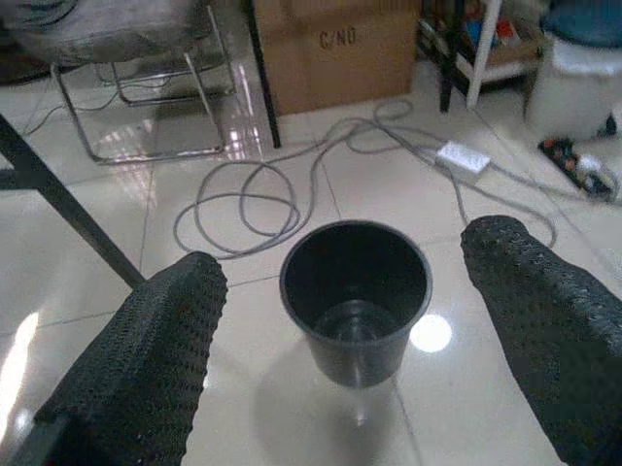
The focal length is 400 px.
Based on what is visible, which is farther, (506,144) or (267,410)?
(506,144)

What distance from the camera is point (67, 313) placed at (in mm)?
975

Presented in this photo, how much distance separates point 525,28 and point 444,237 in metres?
0.820

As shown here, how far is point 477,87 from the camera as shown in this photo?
50.38 inches

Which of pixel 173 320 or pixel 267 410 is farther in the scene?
pixel 267 410

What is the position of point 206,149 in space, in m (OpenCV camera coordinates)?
(-0.353, -0.273, 1.306)

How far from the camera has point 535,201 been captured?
3.462ft

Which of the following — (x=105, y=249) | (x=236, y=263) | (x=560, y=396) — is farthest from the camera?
(x=236, y=263)

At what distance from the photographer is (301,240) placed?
0.722 m

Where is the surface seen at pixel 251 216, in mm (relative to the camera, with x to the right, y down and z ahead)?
(-176, -47, 1120)

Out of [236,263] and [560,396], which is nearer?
[560,396]

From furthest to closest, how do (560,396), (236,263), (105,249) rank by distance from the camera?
(236,263) → (105,249) → (560,396)

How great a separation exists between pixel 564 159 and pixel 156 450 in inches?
50.93

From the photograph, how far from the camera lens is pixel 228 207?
3.773 feet

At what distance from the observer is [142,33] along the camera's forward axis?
1.022m

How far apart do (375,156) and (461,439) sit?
0.798m

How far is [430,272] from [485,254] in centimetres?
58.8

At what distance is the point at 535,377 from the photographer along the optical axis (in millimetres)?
72

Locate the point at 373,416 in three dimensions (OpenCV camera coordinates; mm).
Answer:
(116, 357, 769)

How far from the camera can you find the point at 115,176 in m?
1.288

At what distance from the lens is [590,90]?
3.437ft

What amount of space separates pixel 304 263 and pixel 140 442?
0.684 metres

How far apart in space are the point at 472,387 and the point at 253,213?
69.8cm
